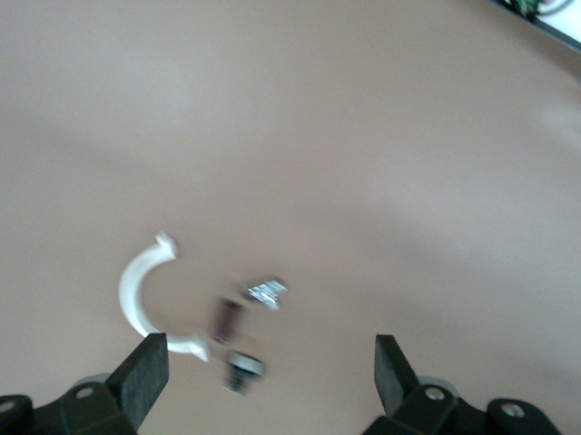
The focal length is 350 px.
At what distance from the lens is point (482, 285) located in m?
0.565

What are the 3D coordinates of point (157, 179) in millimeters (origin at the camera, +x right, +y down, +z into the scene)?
(-199, -61, 515)

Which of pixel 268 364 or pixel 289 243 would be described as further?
pixel 268 364

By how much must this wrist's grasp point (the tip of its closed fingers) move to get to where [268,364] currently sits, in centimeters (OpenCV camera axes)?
(-3.1, 17.4, 41.3)

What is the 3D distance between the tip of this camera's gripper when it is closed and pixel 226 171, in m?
0.387

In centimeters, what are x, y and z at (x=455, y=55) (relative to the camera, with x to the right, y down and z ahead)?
(23.0, -23.6, 49.6)

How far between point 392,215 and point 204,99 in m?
0.324

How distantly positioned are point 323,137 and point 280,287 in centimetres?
23.4

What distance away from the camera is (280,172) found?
1.703 ft

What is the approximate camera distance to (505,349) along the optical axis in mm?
589

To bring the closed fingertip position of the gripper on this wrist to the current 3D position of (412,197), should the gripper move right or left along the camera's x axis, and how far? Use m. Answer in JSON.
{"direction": "right", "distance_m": 0.191}

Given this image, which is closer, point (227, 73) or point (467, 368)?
point (227, 73)

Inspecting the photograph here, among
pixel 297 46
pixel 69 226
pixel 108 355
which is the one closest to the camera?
pixel 297 46

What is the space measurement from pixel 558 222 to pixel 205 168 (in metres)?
0.553

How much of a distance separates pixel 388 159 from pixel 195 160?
284 millimetres

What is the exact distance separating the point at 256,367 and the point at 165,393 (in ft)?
0.545

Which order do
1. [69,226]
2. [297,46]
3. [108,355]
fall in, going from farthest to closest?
[108,355]
[69,226]
[297,46]

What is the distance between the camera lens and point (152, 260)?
1.735ft

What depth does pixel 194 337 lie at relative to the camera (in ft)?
1.846

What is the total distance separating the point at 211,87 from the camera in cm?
49.3

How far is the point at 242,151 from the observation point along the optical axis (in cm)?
51.1

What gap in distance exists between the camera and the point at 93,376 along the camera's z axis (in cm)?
56.9

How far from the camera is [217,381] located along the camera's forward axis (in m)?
0.580

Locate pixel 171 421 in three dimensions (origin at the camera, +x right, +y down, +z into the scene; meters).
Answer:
(-0.207, 0.341, 0.592)

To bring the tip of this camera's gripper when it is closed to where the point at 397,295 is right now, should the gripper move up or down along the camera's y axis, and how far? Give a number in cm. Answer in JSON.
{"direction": "down", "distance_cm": 5.7}

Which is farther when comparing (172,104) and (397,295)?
(397,295)

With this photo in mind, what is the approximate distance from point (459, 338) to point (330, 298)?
0.230m
